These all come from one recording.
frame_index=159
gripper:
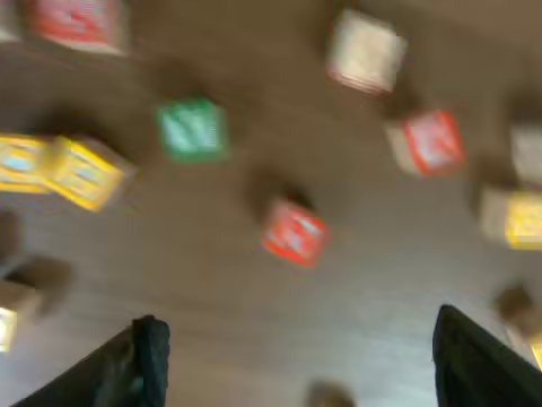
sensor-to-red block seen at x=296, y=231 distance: 9 inches.
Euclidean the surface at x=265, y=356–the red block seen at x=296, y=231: 5 inches.
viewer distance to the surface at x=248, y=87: 9 inches.
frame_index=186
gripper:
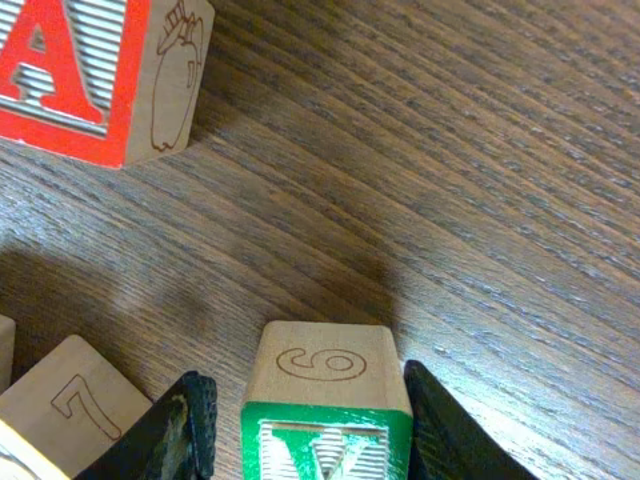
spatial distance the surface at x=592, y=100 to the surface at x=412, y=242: 2 inches.
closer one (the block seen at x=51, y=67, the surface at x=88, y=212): The block seen at x=51, y=67.
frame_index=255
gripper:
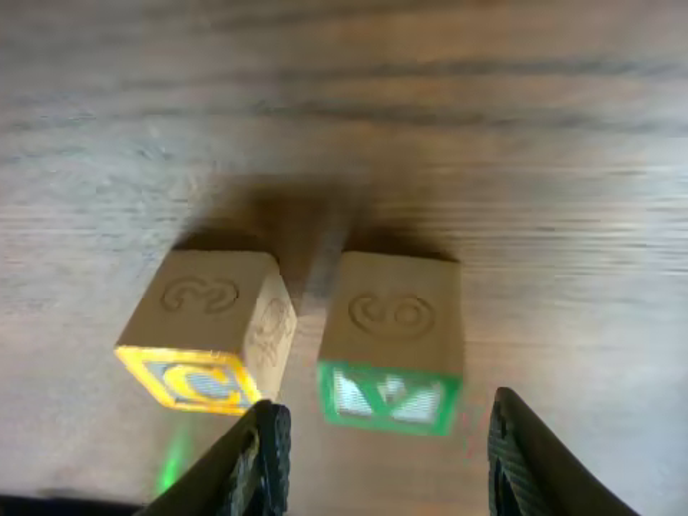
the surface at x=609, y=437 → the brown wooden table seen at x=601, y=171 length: 5 inches.
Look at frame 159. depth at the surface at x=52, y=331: 11 inches.
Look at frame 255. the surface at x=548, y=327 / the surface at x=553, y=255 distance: 1 inch.
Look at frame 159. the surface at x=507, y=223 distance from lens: 9 inches.
